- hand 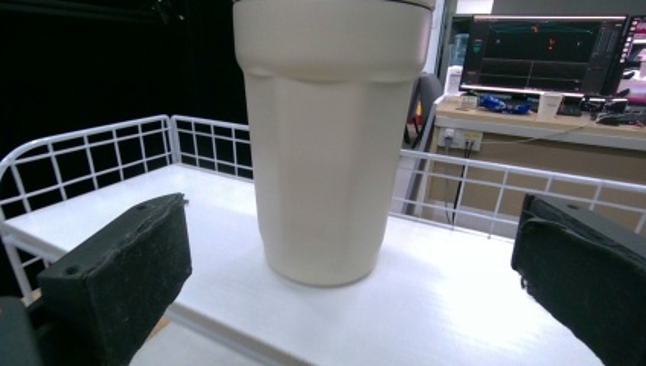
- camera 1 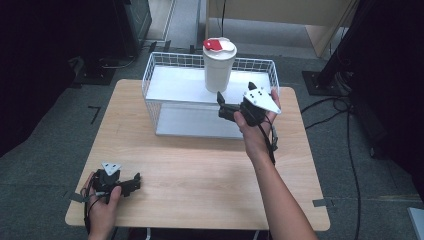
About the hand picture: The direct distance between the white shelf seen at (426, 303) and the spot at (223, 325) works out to 3.9 in.
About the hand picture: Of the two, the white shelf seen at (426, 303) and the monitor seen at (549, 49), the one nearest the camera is the white shelf.
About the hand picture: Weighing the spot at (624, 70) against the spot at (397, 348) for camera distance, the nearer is the spot at (397, 348).
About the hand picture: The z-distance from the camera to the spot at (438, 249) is 8.5 in.
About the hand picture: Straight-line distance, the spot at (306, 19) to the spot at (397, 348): 5.4 in.
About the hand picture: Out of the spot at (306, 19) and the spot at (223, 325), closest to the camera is the spot at (306, 19).
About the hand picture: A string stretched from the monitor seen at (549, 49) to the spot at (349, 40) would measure 69.6 in.
